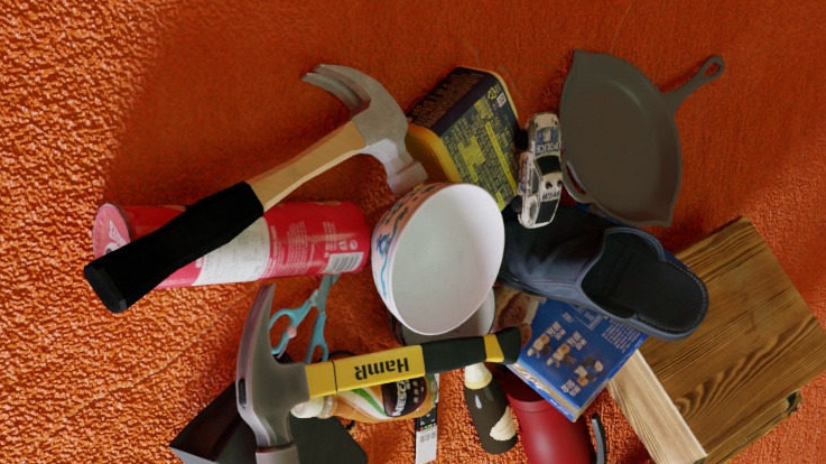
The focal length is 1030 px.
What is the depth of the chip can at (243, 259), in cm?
88.4
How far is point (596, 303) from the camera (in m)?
1.107
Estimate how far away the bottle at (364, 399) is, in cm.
101.5
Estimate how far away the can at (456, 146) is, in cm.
101.1
